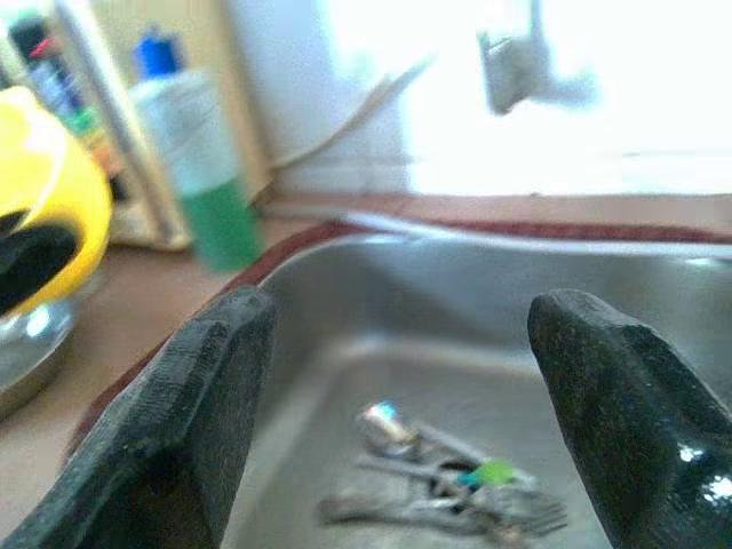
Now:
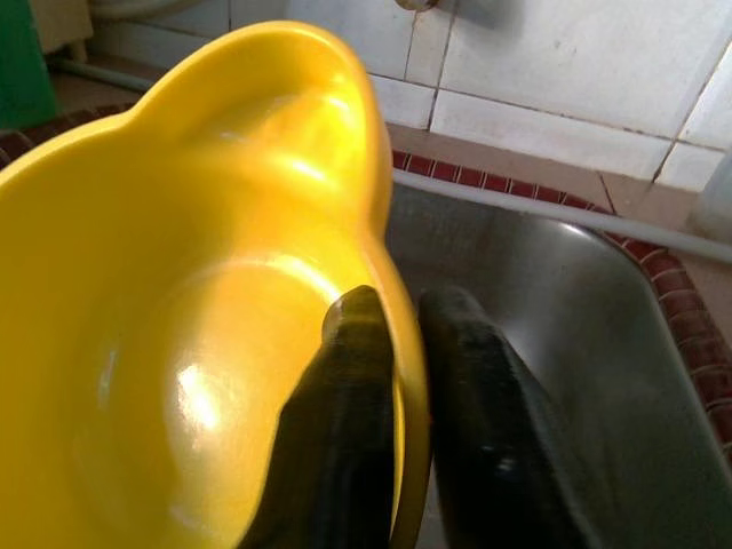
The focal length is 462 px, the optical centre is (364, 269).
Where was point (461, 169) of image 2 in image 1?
[575, 226]
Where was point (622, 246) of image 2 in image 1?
out of view
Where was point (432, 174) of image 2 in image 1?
[549, 236]
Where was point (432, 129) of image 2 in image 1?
[544, 192]
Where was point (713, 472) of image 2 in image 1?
out of view
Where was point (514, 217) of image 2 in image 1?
[632, 260]
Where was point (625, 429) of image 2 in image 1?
out of view
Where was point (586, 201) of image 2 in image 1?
[704, 232]
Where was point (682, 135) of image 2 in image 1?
out of view
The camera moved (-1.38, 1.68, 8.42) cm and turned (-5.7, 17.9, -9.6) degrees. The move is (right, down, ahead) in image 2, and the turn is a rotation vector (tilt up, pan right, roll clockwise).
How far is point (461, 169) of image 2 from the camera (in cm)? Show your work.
Same point in image 1: (575, 226)
Lens distortion: small
With the camera's turn undone = (575, 226) rotated by (5.7, -17.9, 9.6) degrees = (427, 206)
Shift in y = 206 - 169 = 37 px
Pixels from centre = 206 - 269 = -63 px
Depth = (focal length · move down - pixels from centre · move ahead) / shift = (462 · 1.68 - (-63) · 8.42) / 37 = (776.16 - (-530.46)) / 37 = 1306.62 / 37 = 35.3 cm
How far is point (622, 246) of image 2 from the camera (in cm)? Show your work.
Same point in image 1: out of view, so can't triangulate
Depth ≈ 30.1 cm
